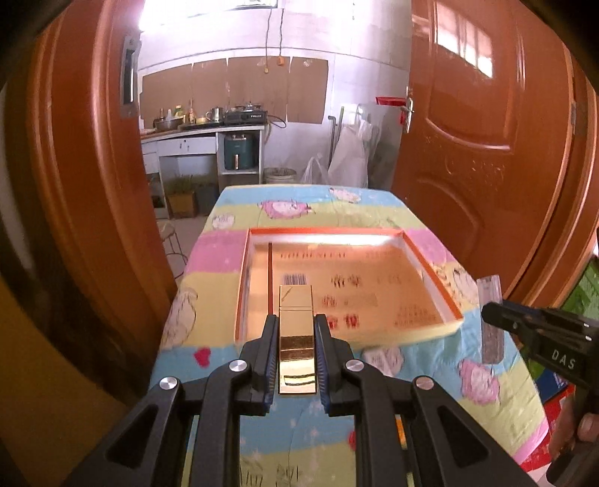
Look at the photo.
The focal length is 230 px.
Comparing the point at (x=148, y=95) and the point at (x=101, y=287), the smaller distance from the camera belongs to the point at (x=101, y=287).
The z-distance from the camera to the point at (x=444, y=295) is 29.6 cm.
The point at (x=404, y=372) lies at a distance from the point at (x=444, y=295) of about 14.2 cm.
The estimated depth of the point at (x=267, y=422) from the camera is 18.2 cm.
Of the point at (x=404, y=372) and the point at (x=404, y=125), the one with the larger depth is the point at (x=404, y=125).
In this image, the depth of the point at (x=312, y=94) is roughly 166.7 cm.
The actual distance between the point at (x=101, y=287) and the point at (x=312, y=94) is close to 216.8 cm.
